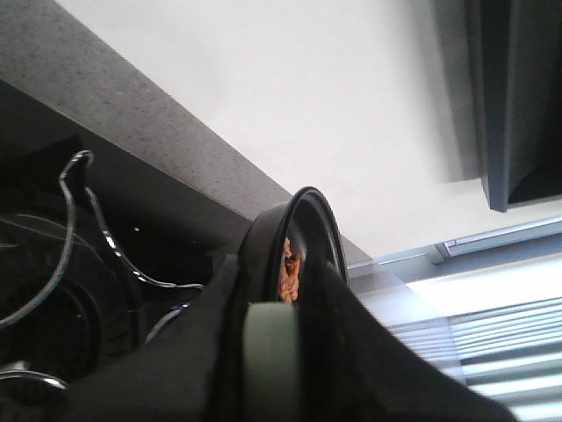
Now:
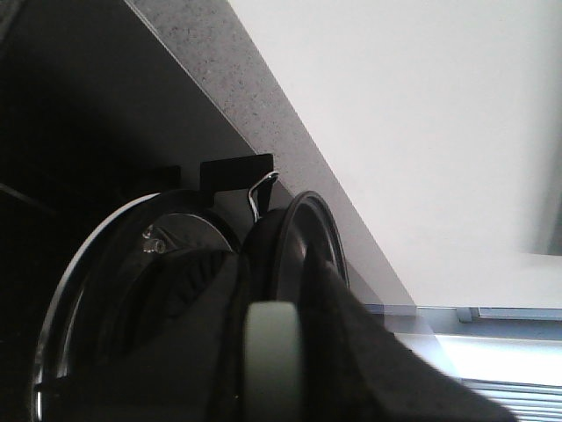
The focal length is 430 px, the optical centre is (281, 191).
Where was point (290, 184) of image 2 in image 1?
[175, 168]
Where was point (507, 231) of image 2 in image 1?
[419, 166]
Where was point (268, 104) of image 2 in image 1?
[123, 90]
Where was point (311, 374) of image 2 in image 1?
on the gripper
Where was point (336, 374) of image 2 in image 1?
on the gripper
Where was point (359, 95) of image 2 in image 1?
[218, 63]
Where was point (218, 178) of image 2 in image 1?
[34, 172]
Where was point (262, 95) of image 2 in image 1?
[113, 82]
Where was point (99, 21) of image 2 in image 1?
out of view
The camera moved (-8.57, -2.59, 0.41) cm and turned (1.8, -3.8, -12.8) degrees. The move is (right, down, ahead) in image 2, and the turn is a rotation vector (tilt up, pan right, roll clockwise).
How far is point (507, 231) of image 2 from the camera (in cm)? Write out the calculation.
Match in image 1: (419, 166)
Lens distortion: small
Without the rotation = (419, 166) rotated by (-1.8, 3.8, 12.8) degrees = (452, 214)
Shift in x = 452 - 507 = -55 px
Pixels from centre = 452 - 281 = 171 px
Depth = (focal length · move right - pixels from centre · move ahead) / shift = (430 · (-8.57) - 171 · 0.41) / (-55) = (-3685.1 - 70.11) / (-55) = -3755.21 / (-55) = 68.3 cm
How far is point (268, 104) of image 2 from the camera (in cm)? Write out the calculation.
Match in image 1: (123, 90)
Lens distortion: small
Without the rotation = (123, 90) rotated by (-1.8, 3.8, 12.8) degrees = (179, 78)
Shift in x = 179 - 268 = -89 px
Pixels from centre = 179 - 281 = -102 px
Depth = (focal length · move right - pixels from centre · move ahead) / shift = (430 · (-8.57) - (-102) · 0.41) / (-89) = (-3685.1 - (-41.82)) / (-89) = -3643.28 / (-89) = 40.9 cm
